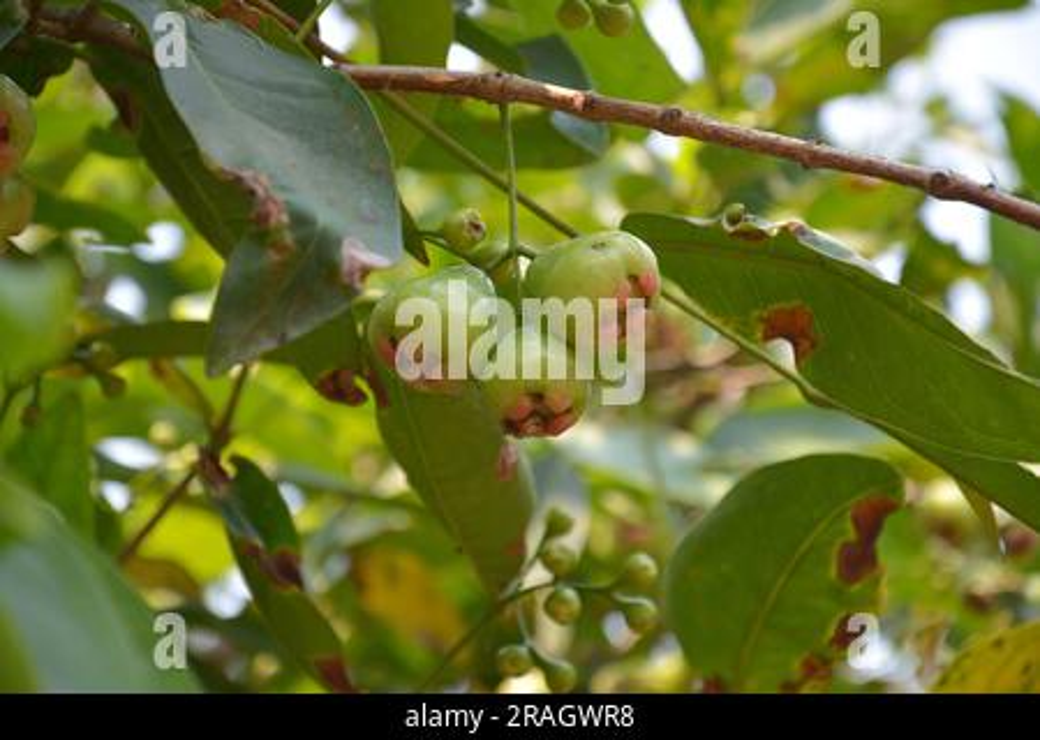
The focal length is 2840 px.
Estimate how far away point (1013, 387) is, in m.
0.641
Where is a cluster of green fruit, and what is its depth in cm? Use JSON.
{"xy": [516, 341], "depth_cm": 61.0}
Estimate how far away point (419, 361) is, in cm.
61.4
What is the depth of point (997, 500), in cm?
68.6
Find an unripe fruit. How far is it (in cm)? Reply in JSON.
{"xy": [595, 269], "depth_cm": 61.6}
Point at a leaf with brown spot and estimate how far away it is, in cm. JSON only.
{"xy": [780, 570], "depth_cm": 78.5}
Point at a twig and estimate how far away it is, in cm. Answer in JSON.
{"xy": [204, 456], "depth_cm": 77.7}
